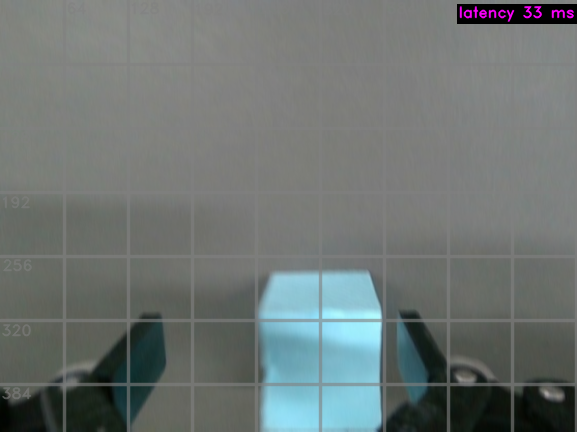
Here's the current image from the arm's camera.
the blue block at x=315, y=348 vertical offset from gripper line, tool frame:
Down 0.8 inches
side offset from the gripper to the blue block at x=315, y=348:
Right 0.6 inches
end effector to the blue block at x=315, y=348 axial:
1.3 inches
